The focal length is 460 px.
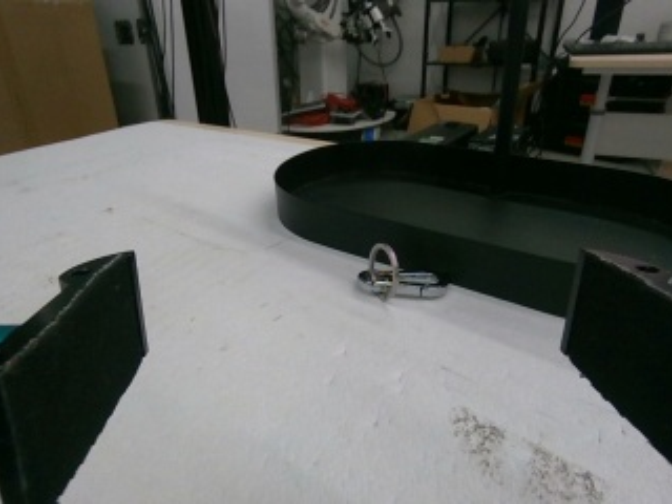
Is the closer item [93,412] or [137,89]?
[93,412]

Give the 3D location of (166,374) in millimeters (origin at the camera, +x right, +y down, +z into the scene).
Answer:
(-74, 54, 196)

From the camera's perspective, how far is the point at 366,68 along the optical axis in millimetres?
3366

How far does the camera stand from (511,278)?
236mm

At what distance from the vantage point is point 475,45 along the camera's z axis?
2966 millimetres

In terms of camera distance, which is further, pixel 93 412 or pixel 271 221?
pixel 271 221

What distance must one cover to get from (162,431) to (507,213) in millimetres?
274

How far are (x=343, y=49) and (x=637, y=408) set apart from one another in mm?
3278

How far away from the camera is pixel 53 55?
1.698 meters

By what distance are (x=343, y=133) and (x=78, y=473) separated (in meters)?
2.810

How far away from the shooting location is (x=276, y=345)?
214 mm

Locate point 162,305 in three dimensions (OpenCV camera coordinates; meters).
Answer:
(-0.095, 0.029, 0.245)

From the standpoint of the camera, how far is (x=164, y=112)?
1.835m

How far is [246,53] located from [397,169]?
2261 mm

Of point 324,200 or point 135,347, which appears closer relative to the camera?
point 135,347

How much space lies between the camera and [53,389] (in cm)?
5.8

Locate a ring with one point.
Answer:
(391, 280)

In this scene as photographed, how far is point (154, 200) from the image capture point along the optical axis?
38.5 cm
